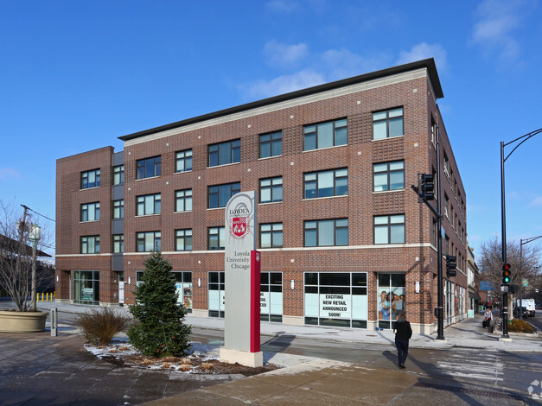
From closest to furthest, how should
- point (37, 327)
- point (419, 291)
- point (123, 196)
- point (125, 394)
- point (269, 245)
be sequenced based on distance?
point (125, 394) < point (37, 327) < point (419, 291) < point (269, 245) < point (123, 196)

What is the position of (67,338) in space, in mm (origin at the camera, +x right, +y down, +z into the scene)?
(-8139, 5420, 19989)

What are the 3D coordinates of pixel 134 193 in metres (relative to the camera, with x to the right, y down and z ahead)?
(-11.30, -0.75, 41.24)

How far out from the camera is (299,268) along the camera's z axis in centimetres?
3088

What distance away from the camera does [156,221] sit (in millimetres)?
39290

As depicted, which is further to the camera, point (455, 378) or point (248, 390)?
point (455, 378)

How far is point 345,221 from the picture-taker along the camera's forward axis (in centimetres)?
2957

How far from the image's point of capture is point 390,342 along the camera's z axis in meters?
22.5

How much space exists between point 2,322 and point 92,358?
8.87 meters

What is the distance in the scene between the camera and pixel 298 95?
31742 millimetres

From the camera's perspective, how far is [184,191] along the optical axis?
37748mm

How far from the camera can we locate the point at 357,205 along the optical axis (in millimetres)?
28978

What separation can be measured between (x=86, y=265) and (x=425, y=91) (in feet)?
108

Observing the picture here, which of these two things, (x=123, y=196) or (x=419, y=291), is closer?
(x=419, y=291)

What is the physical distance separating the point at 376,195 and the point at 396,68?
720 cm

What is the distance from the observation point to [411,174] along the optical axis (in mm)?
27326

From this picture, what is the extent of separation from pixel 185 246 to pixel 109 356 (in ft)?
72.8

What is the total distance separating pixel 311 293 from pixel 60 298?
2788cm

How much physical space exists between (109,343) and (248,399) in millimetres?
9052

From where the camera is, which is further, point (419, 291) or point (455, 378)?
point (419, 291)

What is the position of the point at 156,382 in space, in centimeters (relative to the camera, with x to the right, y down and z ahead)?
(-269, 422, 1173)

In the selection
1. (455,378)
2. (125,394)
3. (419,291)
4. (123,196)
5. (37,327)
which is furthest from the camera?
(123,196)
